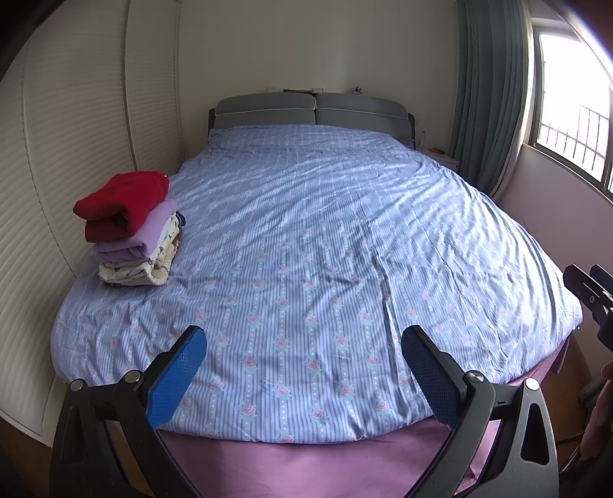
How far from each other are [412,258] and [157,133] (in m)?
2.15

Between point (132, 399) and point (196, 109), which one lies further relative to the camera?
point (196, 109)

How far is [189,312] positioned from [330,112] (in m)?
1.99

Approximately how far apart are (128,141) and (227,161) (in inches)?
35.46

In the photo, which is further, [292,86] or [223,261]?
[292,86]

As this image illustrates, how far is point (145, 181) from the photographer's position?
42.0cm

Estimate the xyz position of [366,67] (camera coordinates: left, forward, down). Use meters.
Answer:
(-0.619, 1.676, -1.893)

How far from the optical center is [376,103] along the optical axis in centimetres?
174.5

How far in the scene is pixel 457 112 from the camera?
174.9cm

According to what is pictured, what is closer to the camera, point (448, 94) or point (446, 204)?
point (446, 204)

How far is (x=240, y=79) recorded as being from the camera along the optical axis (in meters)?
1.71

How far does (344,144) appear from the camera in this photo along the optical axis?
143.9 cm

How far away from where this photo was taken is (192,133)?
2014mm

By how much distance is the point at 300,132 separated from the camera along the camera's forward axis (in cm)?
154.9

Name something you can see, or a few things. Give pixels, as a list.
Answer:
- wardrobe (69, 126)

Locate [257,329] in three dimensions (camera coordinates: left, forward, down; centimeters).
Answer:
(8.2, 40.2, 12.3)

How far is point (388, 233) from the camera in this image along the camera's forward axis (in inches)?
24.51

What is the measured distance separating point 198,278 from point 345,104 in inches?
78.79
